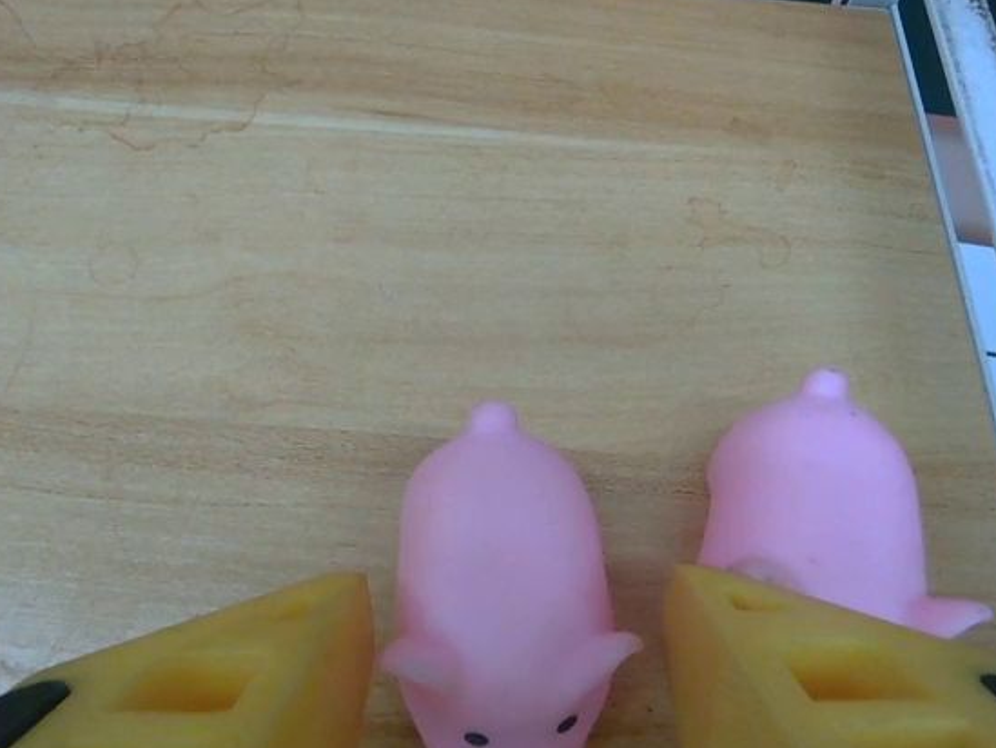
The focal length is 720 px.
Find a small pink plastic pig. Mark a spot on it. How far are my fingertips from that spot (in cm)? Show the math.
Where the fingertips would meet: at (516, 606), depth ≈ 9.3 cm
Small pink plastic pig: at (507, 652), depth ≈ 8.5 cm
Ahead = object depth - fingertip depth = 8.5 - 9.3 = -0.8 cm
Right of the fingertips ≈ -0.1 cm
Down from the fingertips ≈ 0.3 cm
Straight-line distance = √(ahead² + right² + down²) = √((-0.8)² + (-0.1)² + 0.3²) = 0.9 cm
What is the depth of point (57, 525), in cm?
11.6
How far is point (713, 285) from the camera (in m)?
0.141
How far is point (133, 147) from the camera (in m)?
0.151
